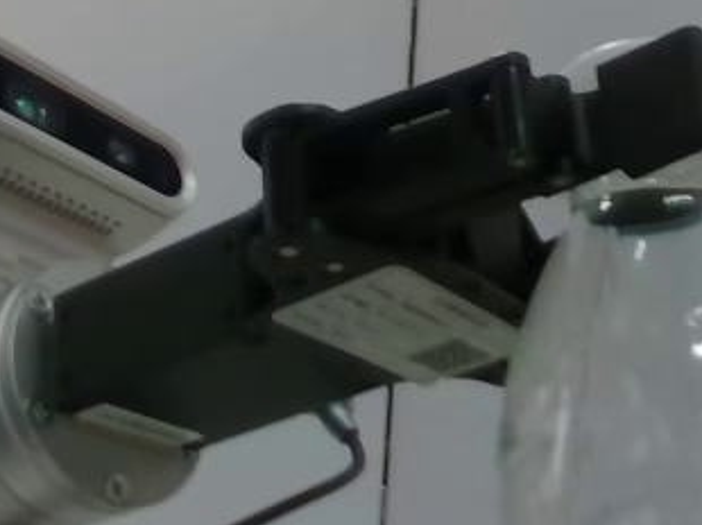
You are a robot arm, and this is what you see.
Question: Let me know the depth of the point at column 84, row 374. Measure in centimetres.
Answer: 23.7 centimetres

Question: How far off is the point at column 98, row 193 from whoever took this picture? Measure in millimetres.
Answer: 319 millimetres

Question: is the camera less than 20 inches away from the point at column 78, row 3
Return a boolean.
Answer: False

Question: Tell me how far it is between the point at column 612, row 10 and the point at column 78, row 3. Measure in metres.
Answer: 0.318 metres

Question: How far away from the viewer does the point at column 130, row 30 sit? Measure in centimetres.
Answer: 86.5 centimetres

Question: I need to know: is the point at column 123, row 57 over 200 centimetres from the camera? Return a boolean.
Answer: False

